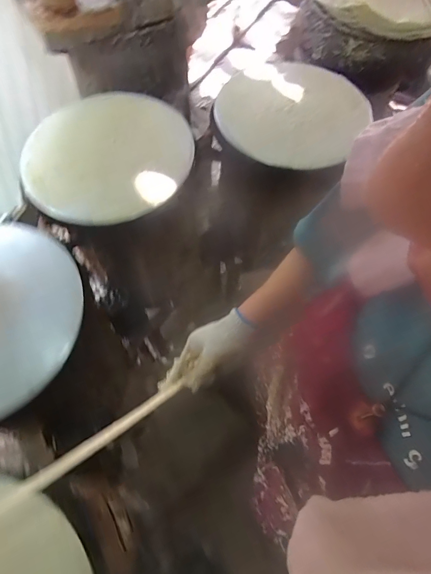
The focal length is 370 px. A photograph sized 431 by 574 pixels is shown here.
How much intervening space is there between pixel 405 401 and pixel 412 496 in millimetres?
58

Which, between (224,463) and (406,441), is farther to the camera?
(224,463)

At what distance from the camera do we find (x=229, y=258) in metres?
1.28

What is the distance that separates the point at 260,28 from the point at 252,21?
0.07m

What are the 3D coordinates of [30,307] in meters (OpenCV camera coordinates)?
(-0.345, 0.038, 0.684)

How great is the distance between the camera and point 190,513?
1.19 m

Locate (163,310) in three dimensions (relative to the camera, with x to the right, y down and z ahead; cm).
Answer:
(-17.4, 7.7, 122.4)

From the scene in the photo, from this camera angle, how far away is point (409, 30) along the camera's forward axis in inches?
38.81

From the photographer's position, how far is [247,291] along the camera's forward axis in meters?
1.47

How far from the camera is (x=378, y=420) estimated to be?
0.27 meters

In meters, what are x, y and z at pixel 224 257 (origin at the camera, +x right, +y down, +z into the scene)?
(0.032, -0.106, 1.300)

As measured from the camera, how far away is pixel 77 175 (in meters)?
0.79

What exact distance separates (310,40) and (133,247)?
2.723ft

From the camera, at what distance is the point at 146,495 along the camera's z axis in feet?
3.97

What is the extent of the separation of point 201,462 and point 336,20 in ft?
4.79

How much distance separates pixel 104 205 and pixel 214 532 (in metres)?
1.04

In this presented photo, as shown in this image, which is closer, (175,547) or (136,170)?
(136,170)

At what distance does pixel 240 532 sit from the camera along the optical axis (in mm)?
1142

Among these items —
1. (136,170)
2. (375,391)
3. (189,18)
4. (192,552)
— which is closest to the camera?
(375,391)

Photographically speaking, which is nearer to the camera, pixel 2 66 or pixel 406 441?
pixel 406 441

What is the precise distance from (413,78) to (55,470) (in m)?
1.32

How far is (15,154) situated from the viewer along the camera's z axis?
57.07 inches

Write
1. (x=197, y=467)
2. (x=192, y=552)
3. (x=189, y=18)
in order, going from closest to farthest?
(x=189, y=18)
(x=192, y=552)
(x=197, y=467)
